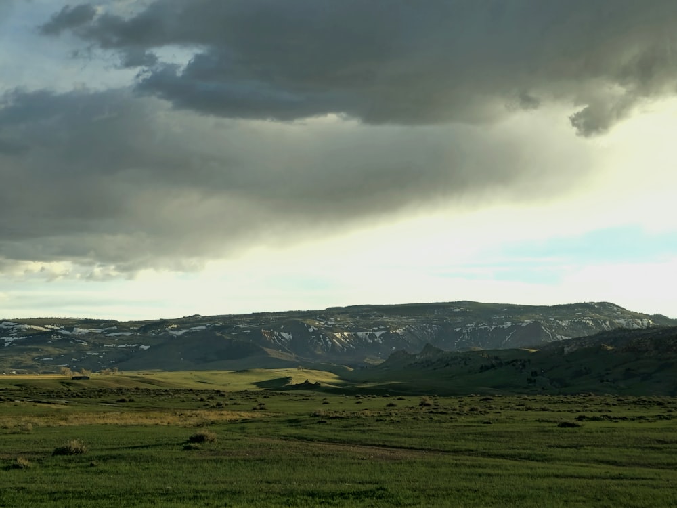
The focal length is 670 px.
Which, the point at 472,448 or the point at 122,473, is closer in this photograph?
the point at 122,473

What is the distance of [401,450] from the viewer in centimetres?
4878

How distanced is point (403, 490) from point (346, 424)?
110 feet

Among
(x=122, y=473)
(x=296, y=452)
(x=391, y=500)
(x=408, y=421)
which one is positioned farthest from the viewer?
(x=408, y=421)

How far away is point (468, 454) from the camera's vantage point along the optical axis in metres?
46.2

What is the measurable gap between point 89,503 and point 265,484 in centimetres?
868

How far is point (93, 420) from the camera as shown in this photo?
75750 mm

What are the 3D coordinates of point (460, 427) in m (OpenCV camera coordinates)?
(11.10, 15.80, 61.50)

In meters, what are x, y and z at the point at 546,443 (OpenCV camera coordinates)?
(15.45, 14.05, 49.97)

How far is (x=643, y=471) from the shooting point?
37.5m

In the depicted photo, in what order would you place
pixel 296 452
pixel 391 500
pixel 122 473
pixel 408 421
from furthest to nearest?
1. pixel 408 421
2. pixel 296 452
3. pixel 122 473
4. pixel 391 500

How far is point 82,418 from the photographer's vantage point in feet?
255

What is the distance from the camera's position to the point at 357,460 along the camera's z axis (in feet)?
142

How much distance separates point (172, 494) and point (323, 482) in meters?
7.86

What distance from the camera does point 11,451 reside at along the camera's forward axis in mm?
48281

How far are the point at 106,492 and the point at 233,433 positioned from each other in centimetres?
2903

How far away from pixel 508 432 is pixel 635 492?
25.2 m

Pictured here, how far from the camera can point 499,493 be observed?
31875 millimetres

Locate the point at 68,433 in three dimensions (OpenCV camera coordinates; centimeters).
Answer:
(-2436, 1613, 6062)

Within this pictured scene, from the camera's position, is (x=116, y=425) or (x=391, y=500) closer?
(x=391, y=500)

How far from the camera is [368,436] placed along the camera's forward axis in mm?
56156

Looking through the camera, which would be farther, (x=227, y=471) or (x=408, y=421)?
(x=408, y=421)

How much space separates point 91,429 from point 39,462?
21799 millimetres
